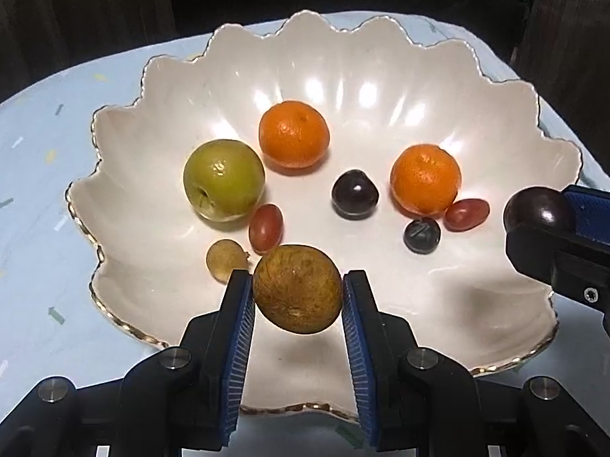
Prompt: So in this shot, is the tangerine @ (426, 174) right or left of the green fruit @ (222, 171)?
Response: Right

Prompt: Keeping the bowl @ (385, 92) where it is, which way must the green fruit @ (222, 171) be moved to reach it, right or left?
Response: Right

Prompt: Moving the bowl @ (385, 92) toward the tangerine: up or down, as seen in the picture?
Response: Down

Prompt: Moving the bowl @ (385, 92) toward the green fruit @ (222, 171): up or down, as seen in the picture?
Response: Down

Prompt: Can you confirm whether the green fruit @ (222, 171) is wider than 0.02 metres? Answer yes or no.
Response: Yes

